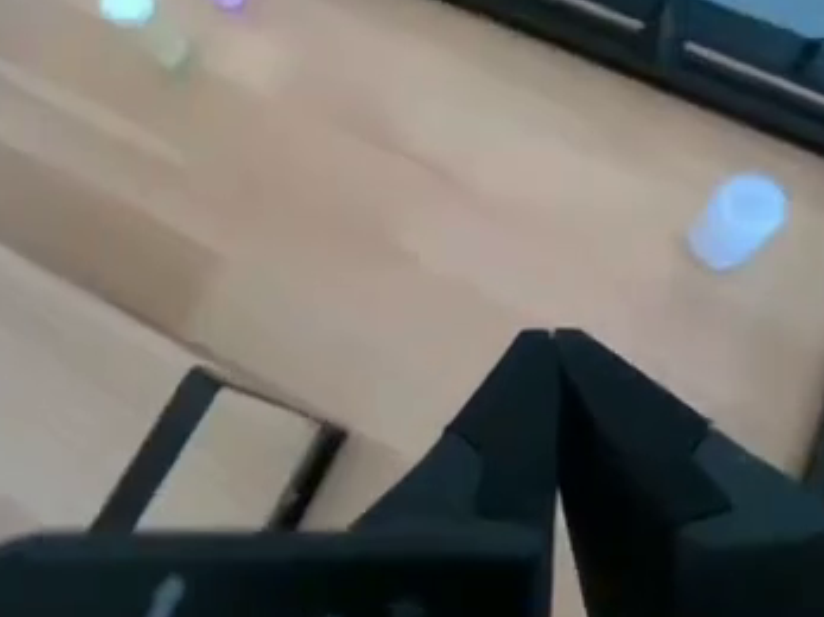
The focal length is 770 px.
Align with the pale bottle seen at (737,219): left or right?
right
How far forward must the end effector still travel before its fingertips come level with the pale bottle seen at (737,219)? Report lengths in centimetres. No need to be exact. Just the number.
24
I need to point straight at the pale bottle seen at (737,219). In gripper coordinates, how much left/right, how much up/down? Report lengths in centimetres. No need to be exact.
11 to the right / 7 down
